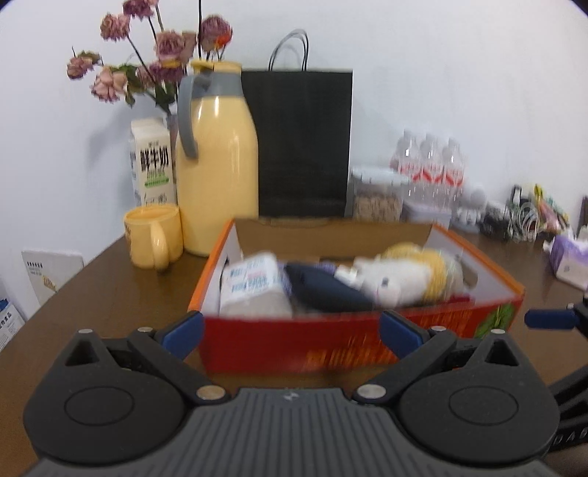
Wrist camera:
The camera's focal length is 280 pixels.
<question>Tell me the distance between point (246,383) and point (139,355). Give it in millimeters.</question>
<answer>161mm.</answer>
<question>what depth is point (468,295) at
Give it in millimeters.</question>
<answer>308mm.</answer>
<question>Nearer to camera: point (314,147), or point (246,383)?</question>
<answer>Point (246,383).</answer>
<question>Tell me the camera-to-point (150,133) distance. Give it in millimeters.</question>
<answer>444mm.</answer>
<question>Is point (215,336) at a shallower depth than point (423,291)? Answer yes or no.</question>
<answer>Yes.</answer>
